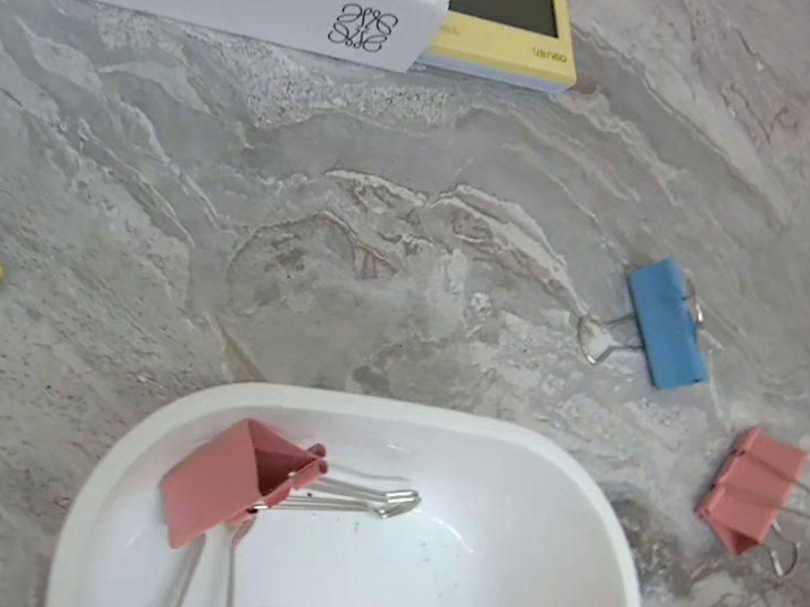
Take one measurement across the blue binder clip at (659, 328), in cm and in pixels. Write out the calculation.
True size ≈ 5.5 cm
Edges: (584, 354), (703, 314)
Size in the image = sqrt((703 - 584)^2 + (354 - 314)^2) = 126 px
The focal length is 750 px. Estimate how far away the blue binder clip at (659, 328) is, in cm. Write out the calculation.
Depth = focal length * true size / size in the image = 750 * 5.5 / 126 = 32.7 cm
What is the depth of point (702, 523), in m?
0.32
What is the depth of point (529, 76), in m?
0.32
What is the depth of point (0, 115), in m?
0.24
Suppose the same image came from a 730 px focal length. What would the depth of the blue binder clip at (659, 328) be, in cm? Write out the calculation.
Depth = focal length * true size / size in the image = 730 * 5.5 / 126 = 31.9 cm
